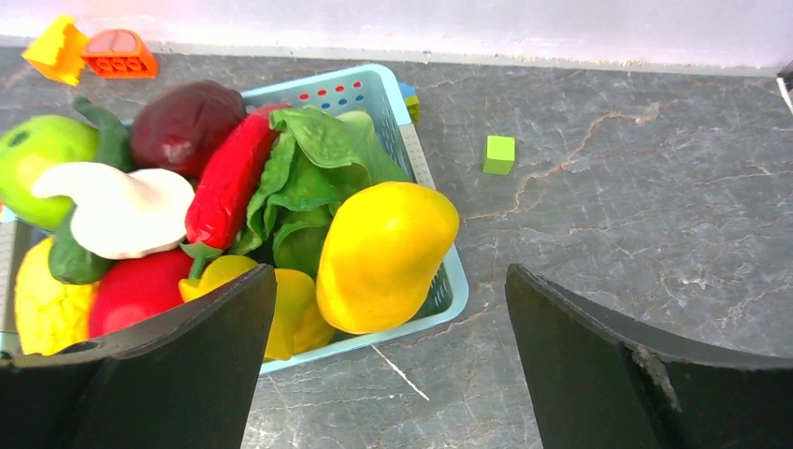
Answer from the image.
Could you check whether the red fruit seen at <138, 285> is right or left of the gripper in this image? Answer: left
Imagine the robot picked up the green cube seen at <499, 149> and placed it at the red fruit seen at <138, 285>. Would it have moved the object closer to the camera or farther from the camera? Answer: closer
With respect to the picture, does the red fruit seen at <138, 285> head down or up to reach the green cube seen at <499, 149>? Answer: up
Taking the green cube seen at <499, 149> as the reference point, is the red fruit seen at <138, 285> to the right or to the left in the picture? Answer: left
